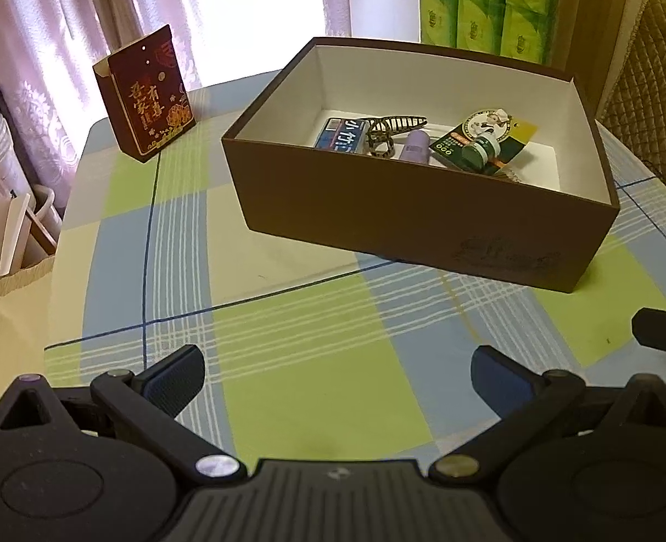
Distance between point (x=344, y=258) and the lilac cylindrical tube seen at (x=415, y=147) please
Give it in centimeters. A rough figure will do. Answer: 16
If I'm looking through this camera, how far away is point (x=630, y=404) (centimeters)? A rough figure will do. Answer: 7
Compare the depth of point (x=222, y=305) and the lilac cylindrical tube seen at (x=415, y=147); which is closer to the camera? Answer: point (x=222, y=305)
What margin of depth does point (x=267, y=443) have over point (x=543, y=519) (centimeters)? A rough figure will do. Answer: 25
